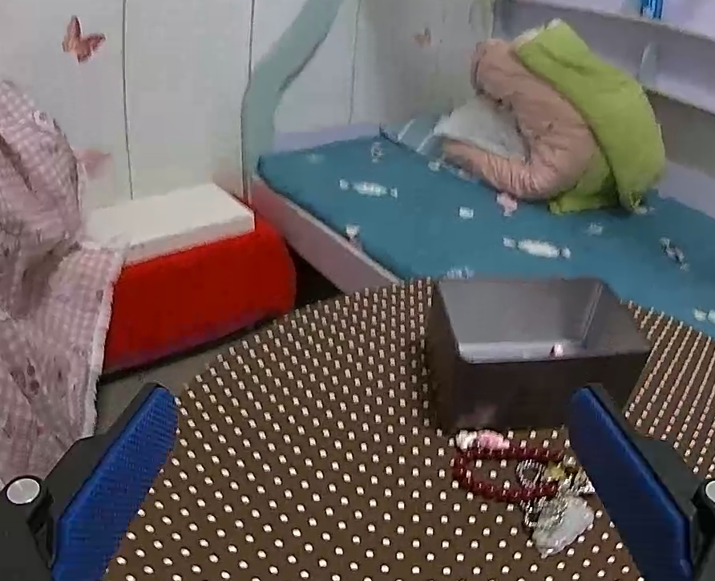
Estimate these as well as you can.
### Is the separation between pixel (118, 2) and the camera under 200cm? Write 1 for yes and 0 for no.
1

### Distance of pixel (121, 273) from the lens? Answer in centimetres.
Close to 109cm.

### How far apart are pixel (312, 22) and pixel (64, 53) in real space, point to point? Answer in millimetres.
roughly 774mm

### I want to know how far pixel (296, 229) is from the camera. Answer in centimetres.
Its depth is about 135cm.

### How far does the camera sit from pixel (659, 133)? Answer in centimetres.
Approximately 128cm.

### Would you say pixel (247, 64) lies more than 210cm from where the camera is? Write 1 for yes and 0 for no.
0

